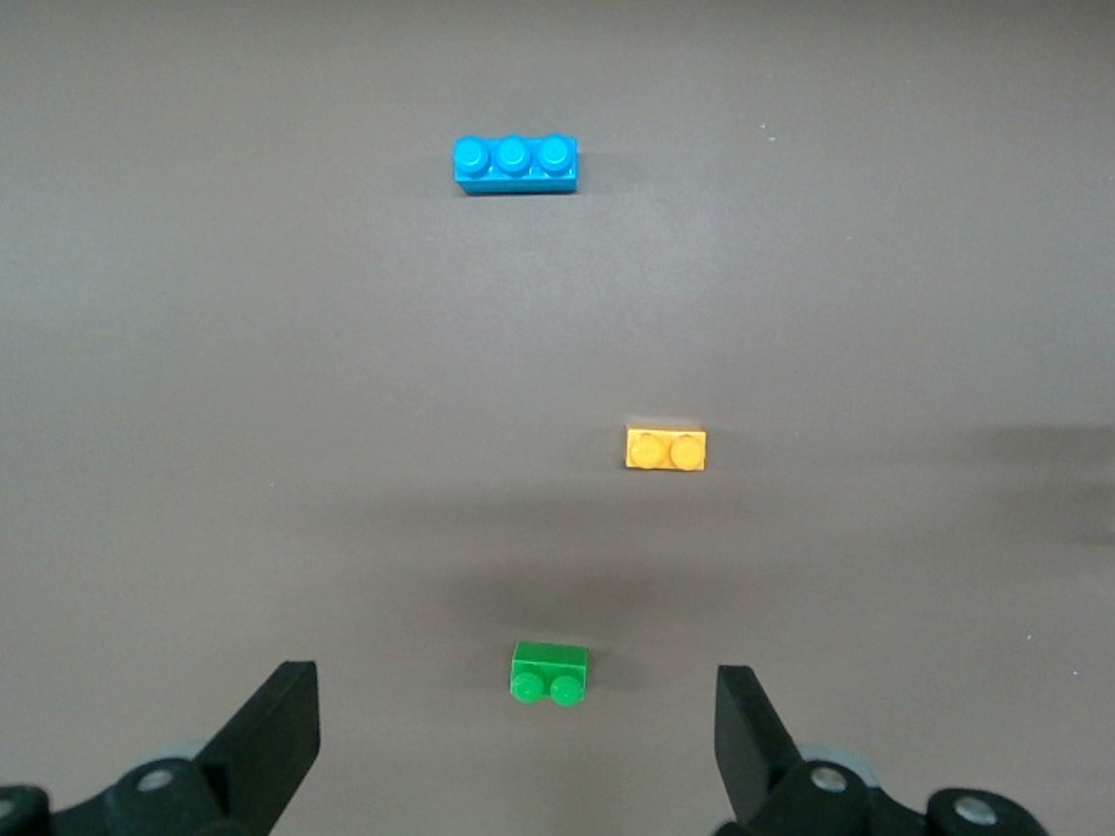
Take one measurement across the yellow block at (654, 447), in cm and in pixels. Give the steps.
True size ≈ 6.1 cm
Edges: (626, 446), (704, 450)
Size in the image = √((704 − 626)² + (450 − 446)²) = 78 px
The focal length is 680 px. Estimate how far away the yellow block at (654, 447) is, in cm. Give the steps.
Depth = focal length × true size ÷ size in the image = 680 × 6.1 ÷ 78 = 53.2 cm
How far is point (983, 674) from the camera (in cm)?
59.3
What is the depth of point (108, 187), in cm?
56.2
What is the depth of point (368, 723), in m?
0.61
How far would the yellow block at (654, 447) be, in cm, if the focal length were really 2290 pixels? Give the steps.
Depth = focal length × true size ÷ size in the image = 2290 × 6.1 ÷ 78 = 179.1 cm
